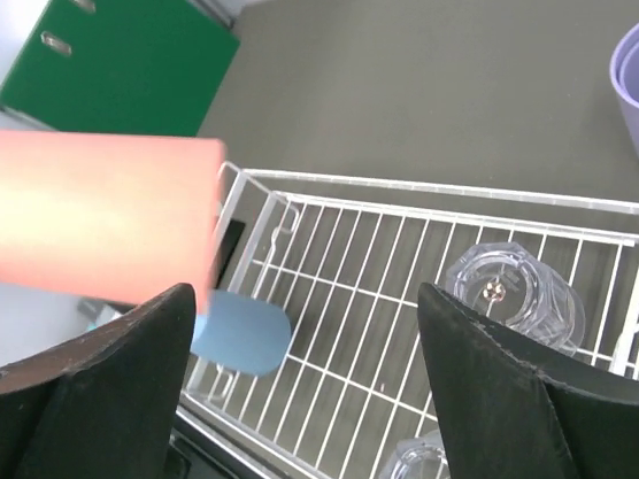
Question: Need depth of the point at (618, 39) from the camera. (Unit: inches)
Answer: around 17.0 inches

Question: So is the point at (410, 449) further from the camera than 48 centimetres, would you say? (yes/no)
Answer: no

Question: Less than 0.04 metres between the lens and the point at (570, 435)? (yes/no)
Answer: no

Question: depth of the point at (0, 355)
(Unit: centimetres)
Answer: around 74.4 centimetres

